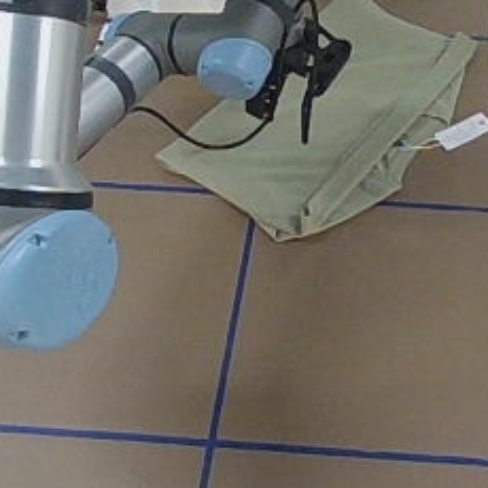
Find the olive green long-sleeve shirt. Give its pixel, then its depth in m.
(397, 92), 1.363 m
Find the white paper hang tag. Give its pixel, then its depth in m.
(465, 130), 1.329 m
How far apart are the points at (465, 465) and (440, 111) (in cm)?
60.9
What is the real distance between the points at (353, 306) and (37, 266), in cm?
59.9
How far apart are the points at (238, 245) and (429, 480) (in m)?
0.45
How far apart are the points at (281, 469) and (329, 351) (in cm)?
17.6
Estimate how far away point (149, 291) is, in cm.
114.8
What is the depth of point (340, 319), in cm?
112.2
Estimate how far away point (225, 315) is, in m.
1.13
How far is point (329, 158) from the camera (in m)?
1.29
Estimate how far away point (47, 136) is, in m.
0.62
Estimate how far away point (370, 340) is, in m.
1.10
